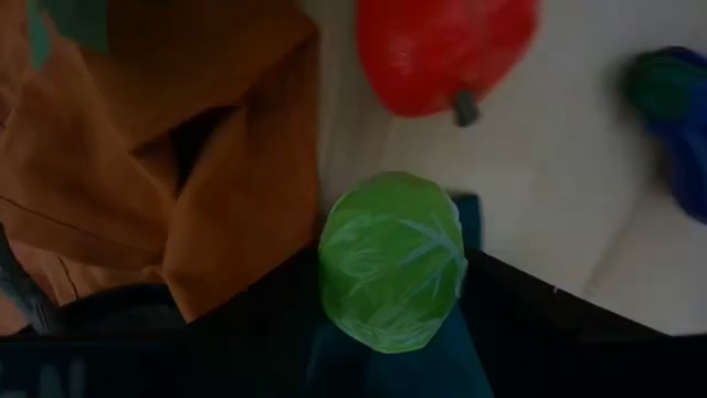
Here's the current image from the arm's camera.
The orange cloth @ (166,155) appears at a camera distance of 0.132 meters.
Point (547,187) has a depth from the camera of 0.153 meters.
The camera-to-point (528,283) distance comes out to 0.077 meters.
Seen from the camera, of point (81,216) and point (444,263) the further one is point (81,216).
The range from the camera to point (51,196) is 0.152 meters.
